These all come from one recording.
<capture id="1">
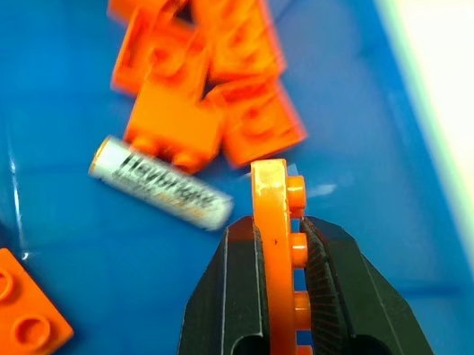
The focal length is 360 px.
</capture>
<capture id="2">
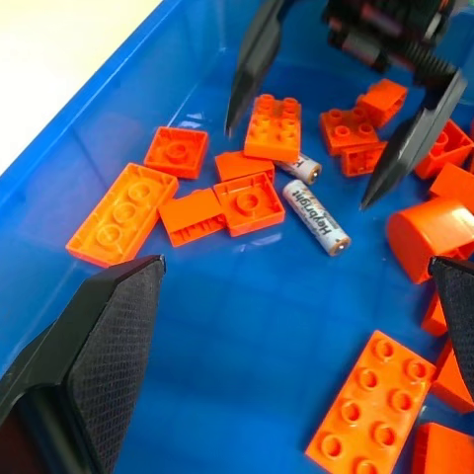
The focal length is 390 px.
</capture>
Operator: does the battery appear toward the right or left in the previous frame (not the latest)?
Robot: left
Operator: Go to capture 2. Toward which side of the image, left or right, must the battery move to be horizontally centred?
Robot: left
